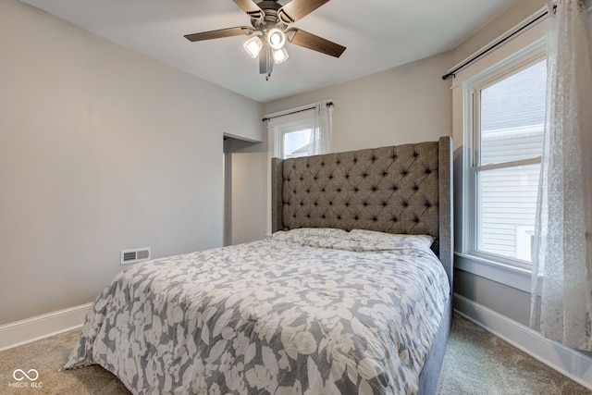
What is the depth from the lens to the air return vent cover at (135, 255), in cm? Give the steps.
Opposite edges: (120, 257), (150, 254)
Real size across the line of sight ≈ 28.8 cm
Apparent size = √((150 - 120)² + (257 - 254)²) = 30 px
Focal length ≈ 260 px
Distance from the camera = focal length × real size / apparent size = 260 × 28.8 / 30 = 249.6 cm
